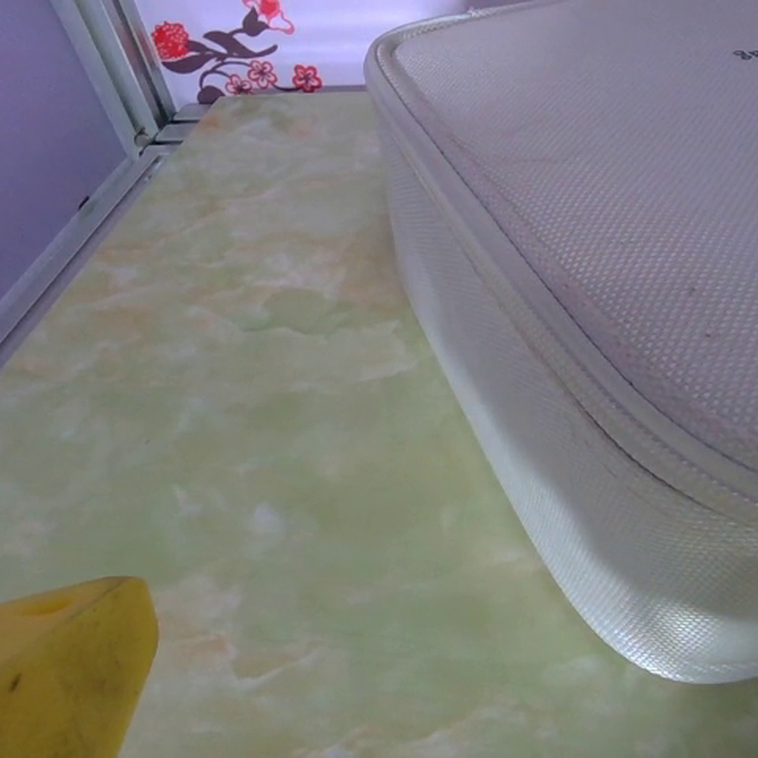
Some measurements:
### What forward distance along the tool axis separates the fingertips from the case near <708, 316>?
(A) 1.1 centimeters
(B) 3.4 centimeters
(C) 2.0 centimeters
B

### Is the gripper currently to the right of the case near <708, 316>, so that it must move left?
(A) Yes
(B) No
B

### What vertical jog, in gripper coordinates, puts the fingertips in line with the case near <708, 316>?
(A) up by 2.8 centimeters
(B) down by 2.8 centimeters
A

